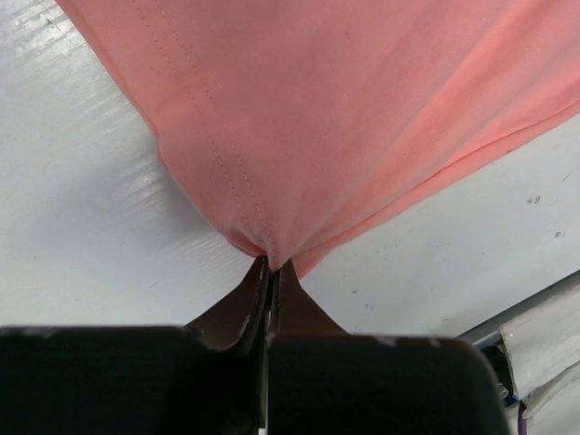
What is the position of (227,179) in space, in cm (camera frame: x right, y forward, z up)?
(-2.6, 15.5, 1.6)

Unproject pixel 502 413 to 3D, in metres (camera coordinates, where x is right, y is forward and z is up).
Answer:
(0.017, 0.030, -0.016)

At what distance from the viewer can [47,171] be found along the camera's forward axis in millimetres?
140

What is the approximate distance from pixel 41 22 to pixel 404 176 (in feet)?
0.501

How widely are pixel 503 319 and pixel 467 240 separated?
0.286 ft

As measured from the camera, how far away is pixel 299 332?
75mm

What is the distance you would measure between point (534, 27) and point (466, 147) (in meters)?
0.055

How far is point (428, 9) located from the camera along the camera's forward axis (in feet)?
0.468

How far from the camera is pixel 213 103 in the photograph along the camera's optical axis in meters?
0.143

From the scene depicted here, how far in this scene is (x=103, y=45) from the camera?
12.5 centimetres

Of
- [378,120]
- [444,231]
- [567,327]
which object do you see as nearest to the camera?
[378,120]

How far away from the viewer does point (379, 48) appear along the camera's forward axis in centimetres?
14.6

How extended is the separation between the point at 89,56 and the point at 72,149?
0.035 metres

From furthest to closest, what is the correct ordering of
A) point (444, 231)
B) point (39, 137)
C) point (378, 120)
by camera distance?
point (444, 231)
point (378, 120)
point (39, 137)

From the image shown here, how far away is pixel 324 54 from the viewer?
5.61 inches

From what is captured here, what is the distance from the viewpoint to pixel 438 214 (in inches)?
7.82

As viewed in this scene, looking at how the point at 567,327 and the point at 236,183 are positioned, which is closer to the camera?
the point at 236,183

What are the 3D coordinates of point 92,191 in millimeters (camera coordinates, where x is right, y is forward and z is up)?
(-81, 148, 11)

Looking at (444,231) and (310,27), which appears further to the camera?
(444,231)

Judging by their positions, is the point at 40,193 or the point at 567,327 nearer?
the point at 40,193

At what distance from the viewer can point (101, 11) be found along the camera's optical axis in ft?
0.395

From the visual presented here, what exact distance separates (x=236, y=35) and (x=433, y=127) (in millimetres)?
94

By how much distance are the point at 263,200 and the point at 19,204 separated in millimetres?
98
